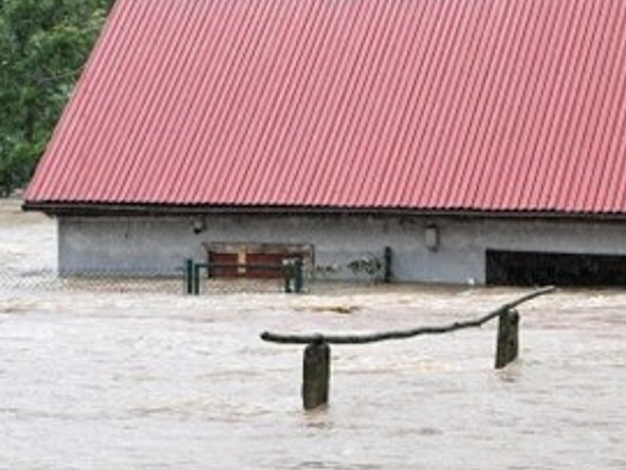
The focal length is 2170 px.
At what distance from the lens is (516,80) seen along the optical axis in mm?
38043

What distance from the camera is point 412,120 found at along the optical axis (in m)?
37.7

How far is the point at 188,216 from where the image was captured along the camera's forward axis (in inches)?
1450

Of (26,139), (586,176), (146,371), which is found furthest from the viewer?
(26,139)

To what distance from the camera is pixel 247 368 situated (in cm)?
2562

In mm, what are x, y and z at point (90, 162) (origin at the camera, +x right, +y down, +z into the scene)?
(-3887, -1265, 37995)

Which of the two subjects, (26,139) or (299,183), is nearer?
(299,183)

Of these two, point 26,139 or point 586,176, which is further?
point 26,139

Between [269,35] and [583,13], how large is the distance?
5.89 metres

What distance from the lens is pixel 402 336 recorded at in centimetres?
2247

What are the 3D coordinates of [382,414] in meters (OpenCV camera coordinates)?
(0.69, 1.78, 21.59)

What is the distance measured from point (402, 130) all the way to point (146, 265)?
4989 mm

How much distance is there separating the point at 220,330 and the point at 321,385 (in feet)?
27.1

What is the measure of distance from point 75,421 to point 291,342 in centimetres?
258

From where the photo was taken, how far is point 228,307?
1293 inches

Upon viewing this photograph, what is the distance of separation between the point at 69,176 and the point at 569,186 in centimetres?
874

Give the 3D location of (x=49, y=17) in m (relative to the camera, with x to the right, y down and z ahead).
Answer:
(-6.79, -5.59, 55.99)

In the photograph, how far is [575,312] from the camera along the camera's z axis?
3149 cm

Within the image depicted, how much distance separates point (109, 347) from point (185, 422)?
23.2 feet

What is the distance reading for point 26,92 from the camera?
54318 mm

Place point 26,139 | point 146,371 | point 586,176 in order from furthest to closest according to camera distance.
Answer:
1. point 26,139
2. point 586,176
3. point 146,371

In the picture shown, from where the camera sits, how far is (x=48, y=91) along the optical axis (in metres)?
55.4

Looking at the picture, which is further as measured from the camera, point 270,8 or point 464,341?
point 270,8
